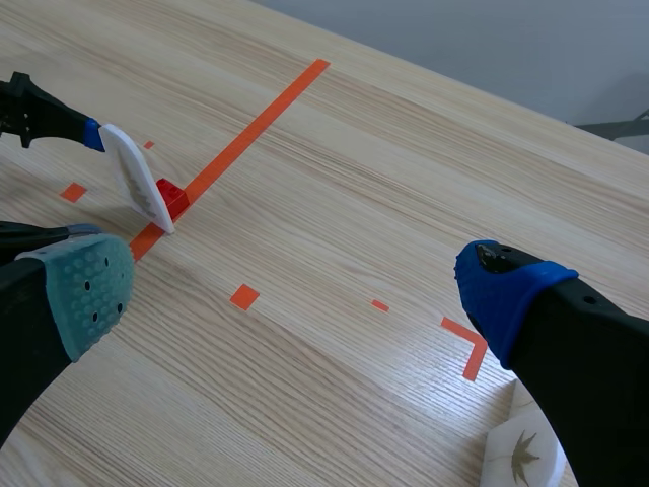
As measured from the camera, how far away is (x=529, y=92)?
4.102ft

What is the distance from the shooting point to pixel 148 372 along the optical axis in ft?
1.029

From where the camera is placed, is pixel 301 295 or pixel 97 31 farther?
pixel 97 31

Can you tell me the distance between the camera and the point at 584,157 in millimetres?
459

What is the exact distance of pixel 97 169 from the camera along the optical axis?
1.354 ft

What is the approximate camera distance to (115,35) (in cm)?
52.9

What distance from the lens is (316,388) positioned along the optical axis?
1.034 feet

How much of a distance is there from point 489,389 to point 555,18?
43.62 inches

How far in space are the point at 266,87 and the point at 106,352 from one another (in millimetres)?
344

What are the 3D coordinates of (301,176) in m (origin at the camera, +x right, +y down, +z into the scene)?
(-0.031, -0.070, 0.422)

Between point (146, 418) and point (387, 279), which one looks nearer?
point (146, 418)

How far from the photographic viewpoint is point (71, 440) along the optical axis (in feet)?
0.941

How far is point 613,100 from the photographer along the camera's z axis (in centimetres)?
131.4

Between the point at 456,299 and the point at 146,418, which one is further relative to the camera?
the point at 456,299

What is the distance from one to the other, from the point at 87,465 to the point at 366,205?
315 millimetres

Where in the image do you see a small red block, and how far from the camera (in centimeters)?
(170, 193), 37.8 centimeters

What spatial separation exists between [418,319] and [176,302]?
0.211 meters

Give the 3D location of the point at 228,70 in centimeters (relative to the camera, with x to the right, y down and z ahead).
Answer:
(-13.0, -21.8, 50.3)
